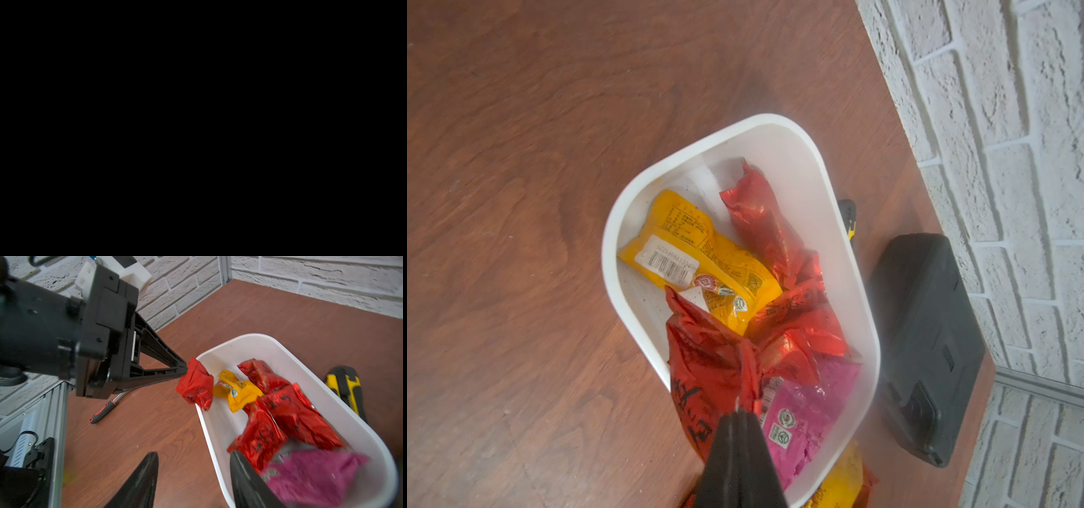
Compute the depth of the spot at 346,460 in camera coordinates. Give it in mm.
Somewhere near 138 mm.
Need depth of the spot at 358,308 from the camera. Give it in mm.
Maybe 302 mm.
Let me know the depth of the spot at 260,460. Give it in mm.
181 mm from the camera.
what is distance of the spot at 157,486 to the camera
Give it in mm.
About 235 mm from the camera.
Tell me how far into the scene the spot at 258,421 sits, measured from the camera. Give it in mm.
It's roughly 190 mm from the lens.
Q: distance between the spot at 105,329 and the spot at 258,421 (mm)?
Straight line: 193 mm.
